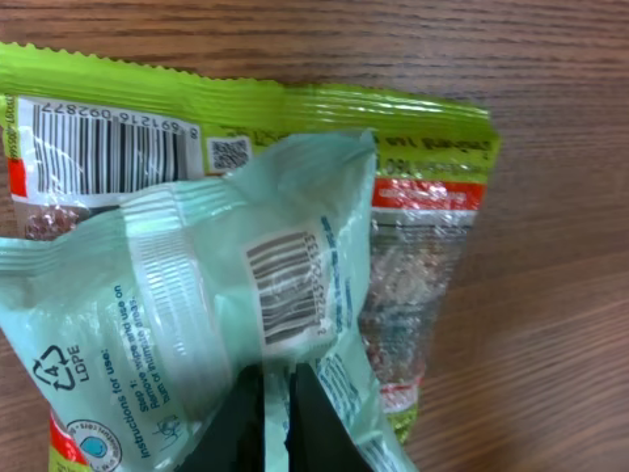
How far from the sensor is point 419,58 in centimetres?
13.4

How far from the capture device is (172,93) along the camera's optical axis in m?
0.103

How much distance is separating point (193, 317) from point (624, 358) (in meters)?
0.298

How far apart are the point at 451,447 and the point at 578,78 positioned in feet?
0.606

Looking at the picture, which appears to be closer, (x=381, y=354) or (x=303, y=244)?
(x=303, y=244)

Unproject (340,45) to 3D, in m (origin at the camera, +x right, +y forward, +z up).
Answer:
(0.007, 0.121, 0.054)

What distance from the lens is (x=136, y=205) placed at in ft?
0.285

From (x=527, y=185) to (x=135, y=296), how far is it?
159mm

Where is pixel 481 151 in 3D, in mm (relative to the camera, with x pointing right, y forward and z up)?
(52, 137, 26)

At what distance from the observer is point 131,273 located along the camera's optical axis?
0.080 meters

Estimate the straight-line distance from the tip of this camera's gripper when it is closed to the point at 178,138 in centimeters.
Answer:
6.1

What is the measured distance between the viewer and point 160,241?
0.278ft

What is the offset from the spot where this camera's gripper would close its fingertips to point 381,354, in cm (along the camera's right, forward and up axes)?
(3.1, 4.4, -0.4)

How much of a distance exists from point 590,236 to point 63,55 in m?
0.226

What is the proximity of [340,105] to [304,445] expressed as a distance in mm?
95

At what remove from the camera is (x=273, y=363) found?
90 mm

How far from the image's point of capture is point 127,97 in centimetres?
9.7

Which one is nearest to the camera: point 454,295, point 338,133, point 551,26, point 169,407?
point 169,407

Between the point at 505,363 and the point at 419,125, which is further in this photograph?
the point at 505,363

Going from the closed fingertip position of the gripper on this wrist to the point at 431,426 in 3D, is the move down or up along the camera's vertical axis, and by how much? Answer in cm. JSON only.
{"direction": "down", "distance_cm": 6.0}

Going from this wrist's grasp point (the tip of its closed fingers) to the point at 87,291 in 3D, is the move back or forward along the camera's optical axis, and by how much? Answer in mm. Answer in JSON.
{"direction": "back", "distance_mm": 17}

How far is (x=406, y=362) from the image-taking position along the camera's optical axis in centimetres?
14.5

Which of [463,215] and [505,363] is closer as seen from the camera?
[463,215]

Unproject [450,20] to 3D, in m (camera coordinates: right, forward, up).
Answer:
(0.041, 0.134, 0.066)

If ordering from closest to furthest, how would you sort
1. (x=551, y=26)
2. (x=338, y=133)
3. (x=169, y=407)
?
(x=169, y=407)
(x=338, y=133)
(x=551, y=26)

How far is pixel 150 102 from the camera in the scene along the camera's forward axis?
9.9 centimetres

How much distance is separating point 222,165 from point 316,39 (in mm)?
46
